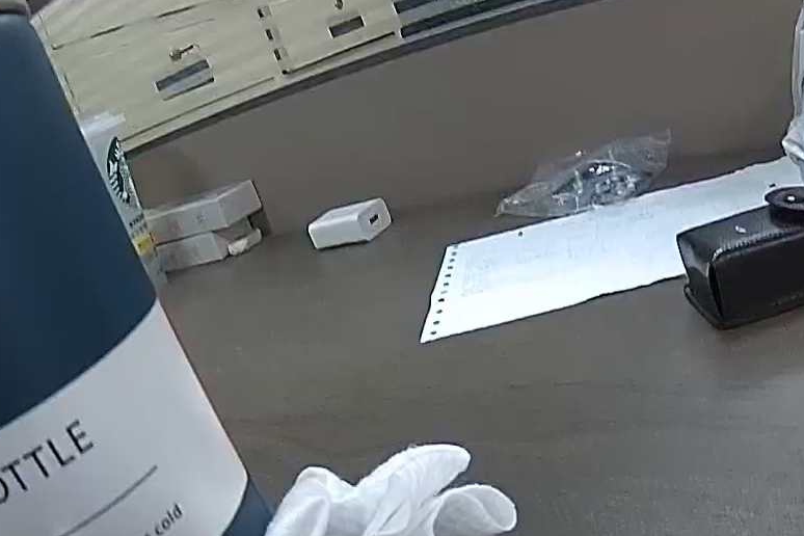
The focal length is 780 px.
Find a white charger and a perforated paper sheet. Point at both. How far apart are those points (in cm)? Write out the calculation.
White charger: at (347, 223), depth ~ 57.5 cm
Perforated paper sheet: at (569, 263), depth ~ 39.3 cm
Difference in the image plane ~ 13.1 cm
Depth difference = 57.5 - 39.3 = 18.2 cm
Distance = sqrt(difference in the image plane**2 + depth difference**2) = sqrt(13.1**2 + 18.2**2) = 22.4 cm
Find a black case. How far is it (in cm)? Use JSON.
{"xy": [780, 268], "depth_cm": 26.3}
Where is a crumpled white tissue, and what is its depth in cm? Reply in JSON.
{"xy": [403, 502], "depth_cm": 12.6}
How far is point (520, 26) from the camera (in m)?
0.498
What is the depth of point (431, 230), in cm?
54.1
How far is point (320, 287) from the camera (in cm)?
52.2
